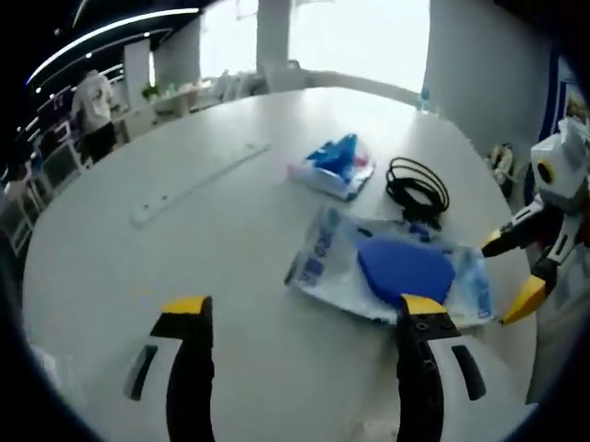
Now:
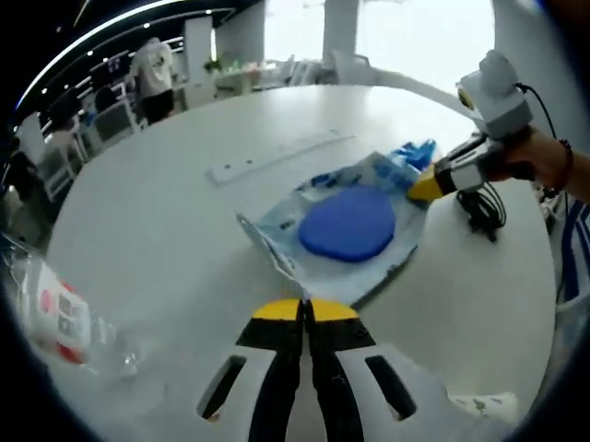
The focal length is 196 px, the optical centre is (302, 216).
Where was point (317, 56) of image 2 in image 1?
[251, 67]
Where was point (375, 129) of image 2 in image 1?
[297, 134]
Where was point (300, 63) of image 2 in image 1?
[233, 77]
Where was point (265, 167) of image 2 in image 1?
[179, 200]
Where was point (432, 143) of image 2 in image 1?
[353, 137]
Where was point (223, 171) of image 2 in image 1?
[142, 212]
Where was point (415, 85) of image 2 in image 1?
[349, 81]
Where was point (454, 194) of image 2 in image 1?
[384, 187]
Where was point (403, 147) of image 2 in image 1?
[321, 149]
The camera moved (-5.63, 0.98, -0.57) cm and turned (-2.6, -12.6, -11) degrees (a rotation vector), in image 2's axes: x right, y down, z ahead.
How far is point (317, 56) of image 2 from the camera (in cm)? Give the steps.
Same point in image 1: (251, 67)
Lens distortion: too large to triangulate
Estimated depth ~ 232.0 cm
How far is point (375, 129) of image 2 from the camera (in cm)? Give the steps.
Same point in image 1: (297, 134)
Lens distortion: too large to triangulate
Estimated depth ~ 40.9 cm
